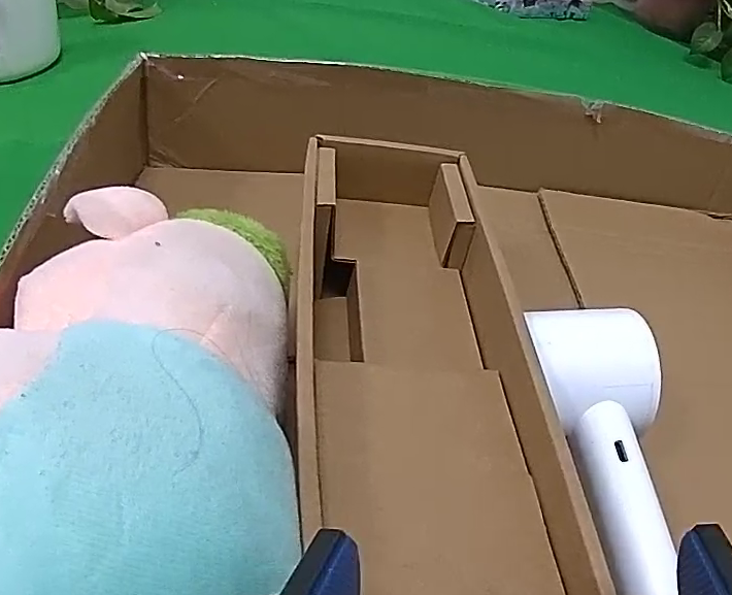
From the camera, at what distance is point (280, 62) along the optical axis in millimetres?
370

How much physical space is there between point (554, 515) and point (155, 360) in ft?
0.410

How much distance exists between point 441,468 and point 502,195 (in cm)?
26.5

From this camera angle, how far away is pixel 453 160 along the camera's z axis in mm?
320

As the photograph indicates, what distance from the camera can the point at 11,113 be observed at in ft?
1.669

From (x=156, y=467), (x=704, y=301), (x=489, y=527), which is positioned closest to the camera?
(x=156, y=467)

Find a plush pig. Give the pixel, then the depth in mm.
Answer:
[125, 450], 131 mm

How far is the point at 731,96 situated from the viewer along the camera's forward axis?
74.2 cm

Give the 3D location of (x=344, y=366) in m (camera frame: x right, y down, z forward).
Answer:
(-0.008, 0.025, 0.228)

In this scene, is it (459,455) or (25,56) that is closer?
(459,455)

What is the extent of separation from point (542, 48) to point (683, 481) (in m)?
0.618

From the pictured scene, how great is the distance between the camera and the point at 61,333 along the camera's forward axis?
16.1 centimetres

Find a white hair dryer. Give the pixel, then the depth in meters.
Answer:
[613, 450], 0.219 meters

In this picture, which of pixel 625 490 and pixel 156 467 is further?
pixel 625 490

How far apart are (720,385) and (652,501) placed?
0.135 metres

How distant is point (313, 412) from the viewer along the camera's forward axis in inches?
7.38

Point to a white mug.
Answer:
(13, 20)

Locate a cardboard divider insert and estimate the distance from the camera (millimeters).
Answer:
(435,438), 206 millimeters

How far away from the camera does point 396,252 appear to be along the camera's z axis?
0.307 metres

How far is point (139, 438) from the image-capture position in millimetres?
134

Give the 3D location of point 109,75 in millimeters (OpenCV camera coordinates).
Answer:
(-262, -219, 567)
